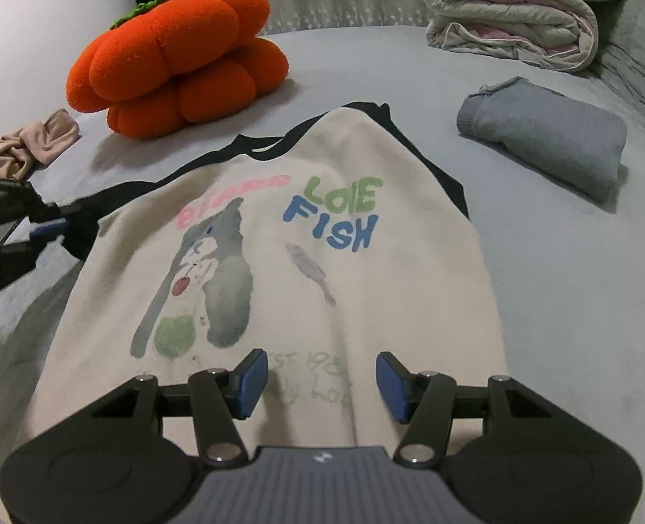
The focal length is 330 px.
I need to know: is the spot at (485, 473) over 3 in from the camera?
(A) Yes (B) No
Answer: (B) No
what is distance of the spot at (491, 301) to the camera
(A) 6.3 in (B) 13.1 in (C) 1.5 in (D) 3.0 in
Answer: (A) 6.3 in
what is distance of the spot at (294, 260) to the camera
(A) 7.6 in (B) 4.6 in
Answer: (A) 7.6 in
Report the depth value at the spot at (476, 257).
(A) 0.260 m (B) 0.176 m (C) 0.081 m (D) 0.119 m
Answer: (B) 0.176 m
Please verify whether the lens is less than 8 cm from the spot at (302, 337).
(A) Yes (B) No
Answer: (B) No
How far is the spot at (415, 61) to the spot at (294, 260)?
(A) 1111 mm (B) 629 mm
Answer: (B) 629 mm
